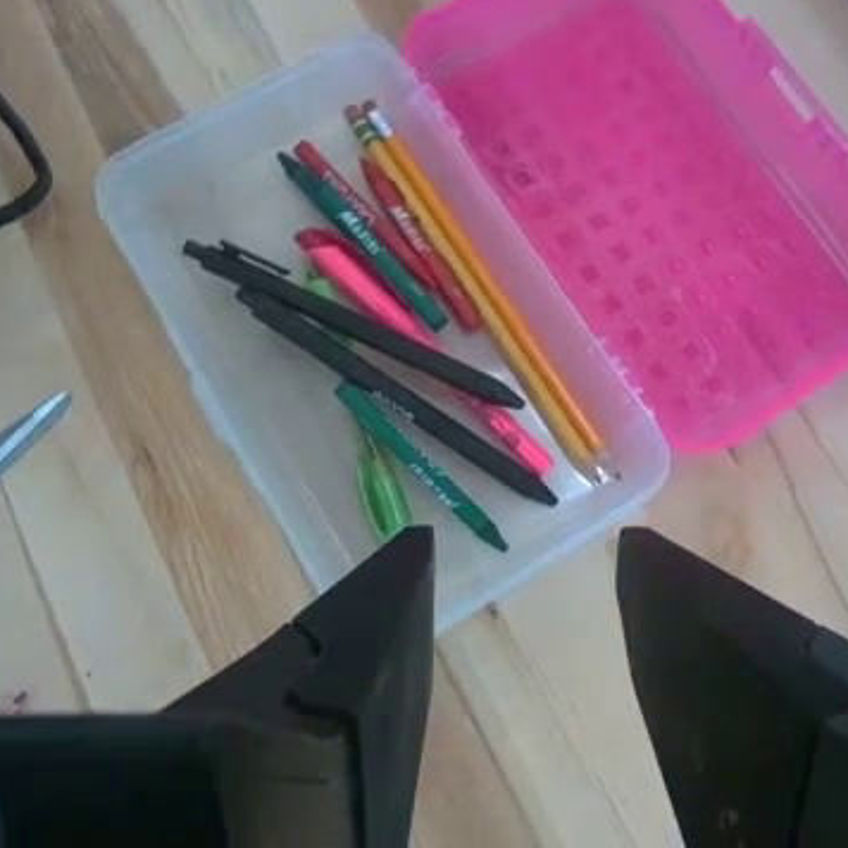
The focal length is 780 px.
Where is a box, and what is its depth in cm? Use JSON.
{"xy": [630, 146], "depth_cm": 34.2}
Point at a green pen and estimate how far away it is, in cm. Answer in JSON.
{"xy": [318, 191], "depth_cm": 32.0}
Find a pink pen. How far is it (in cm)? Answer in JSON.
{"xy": [318, 241], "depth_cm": 31.3}
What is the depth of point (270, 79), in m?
0.304
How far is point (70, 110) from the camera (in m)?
0.336
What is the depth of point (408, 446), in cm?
29.3
